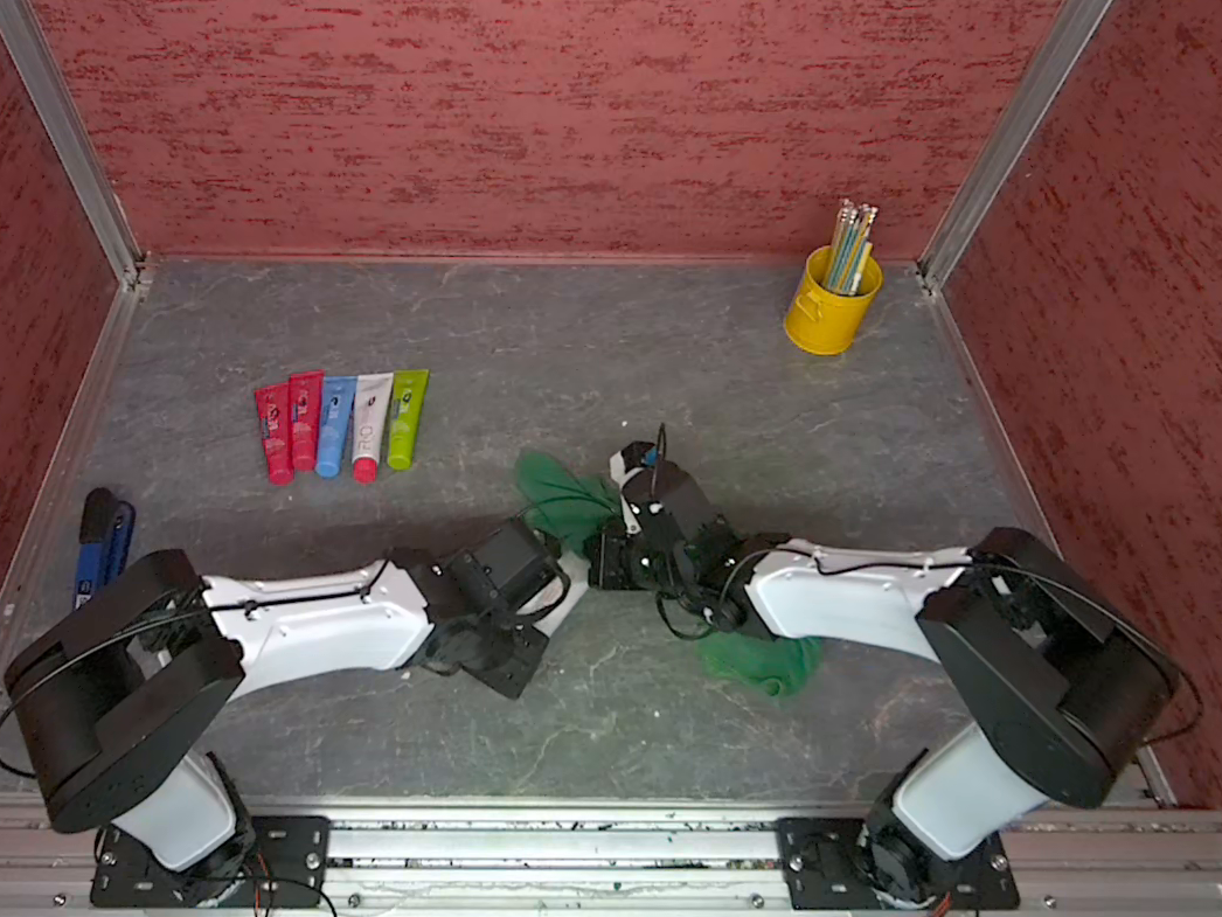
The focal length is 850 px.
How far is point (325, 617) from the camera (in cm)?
54.4
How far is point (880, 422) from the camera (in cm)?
106.7
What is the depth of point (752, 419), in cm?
107.2
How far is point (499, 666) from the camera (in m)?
0.77
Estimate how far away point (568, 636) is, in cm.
88.9
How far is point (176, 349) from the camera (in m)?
1.13
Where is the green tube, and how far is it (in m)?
(409, 387), 1.078 m
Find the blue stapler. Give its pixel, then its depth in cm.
(106, 527), 93.3 cm
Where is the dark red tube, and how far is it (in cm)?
(275, 416), 104.7 cm
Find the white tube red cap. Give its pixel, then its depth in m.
(373, 391), 1.075 m
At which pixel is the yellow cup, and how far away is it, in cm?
(823, 320), 107.1 cm
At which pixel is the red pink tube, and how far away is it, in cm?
(304, 388), 107.5 cm
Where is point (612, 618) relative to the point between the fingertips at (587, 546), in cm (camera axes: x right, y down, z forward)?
2.4, 6.9, -3.4
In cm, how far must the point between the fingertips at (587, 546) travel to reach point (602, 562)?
10.9
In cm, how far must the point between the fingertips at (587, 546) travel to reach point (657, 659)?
13.6
